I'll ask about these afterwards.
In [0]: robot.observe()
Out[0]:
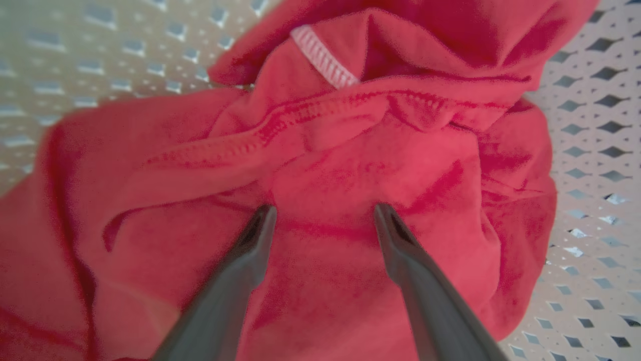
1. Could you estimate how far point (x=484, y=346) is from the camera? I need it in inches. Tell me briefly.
2.0 in, roughly.
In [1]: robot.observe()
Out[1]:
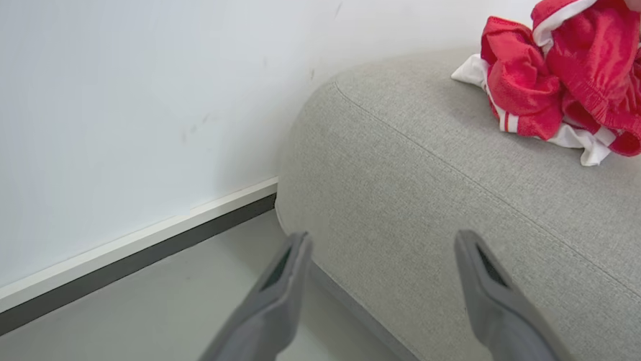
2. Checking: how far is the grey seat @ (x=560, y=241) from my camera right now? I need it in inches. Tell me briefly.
Approximately 10.6 in.
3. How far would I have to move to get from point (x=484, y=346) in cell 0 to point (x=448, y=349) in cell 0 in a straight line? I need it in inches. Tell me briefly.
roughly 0.3 in
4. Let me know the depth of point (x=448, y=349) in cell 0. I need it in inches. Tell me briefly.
Somewhere near 2.2 in.
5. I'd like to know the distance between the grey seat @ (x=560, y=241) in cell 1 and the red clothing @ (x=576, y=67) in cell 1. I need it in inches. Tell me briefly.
They're about 6.1 in apart.
